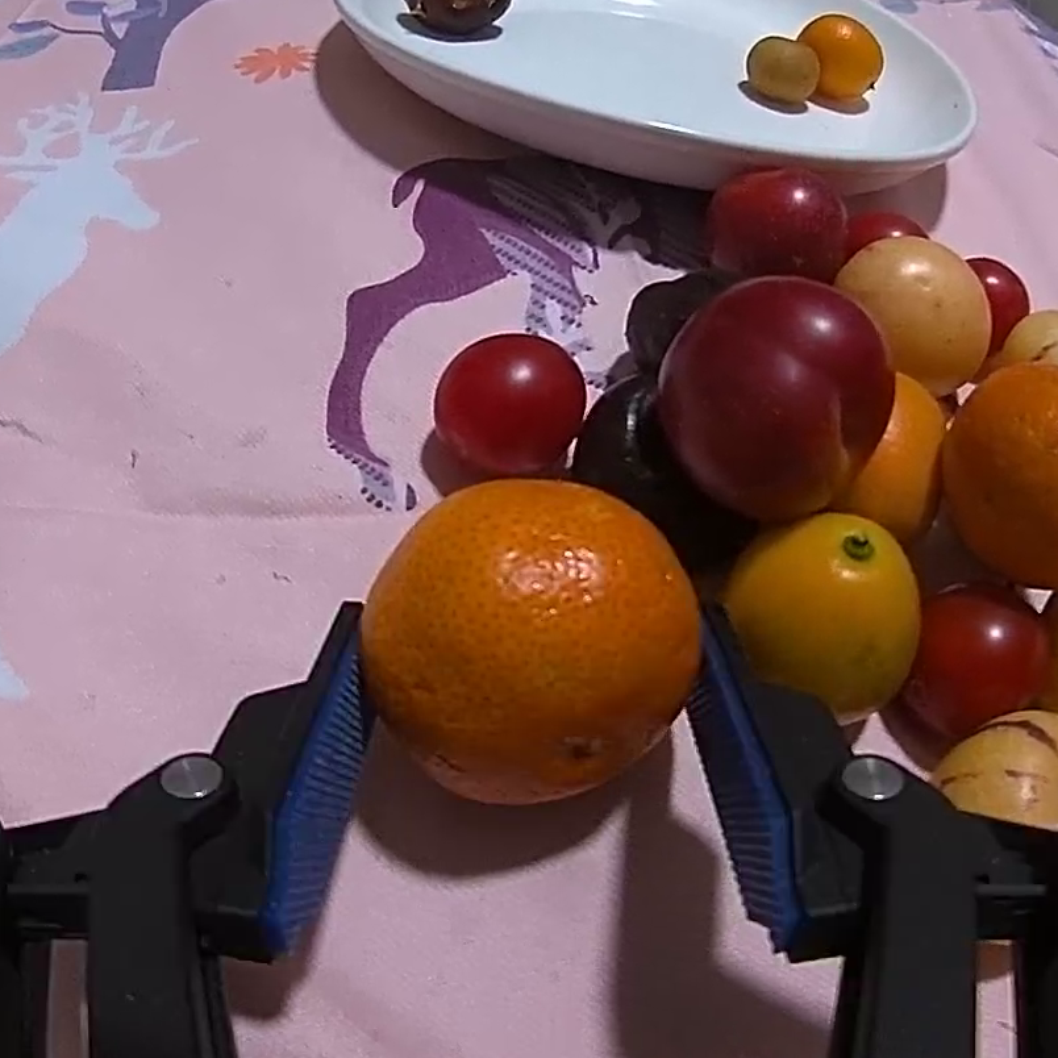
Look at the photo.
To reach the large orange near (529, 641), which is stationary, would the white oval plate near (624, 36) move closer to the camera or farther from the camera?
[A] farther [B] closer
B

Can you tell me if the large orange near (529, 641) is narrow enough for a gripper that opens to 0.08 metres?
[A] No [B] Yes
B

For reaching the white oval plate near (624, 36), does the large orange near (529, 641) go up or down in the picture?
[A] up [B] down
A

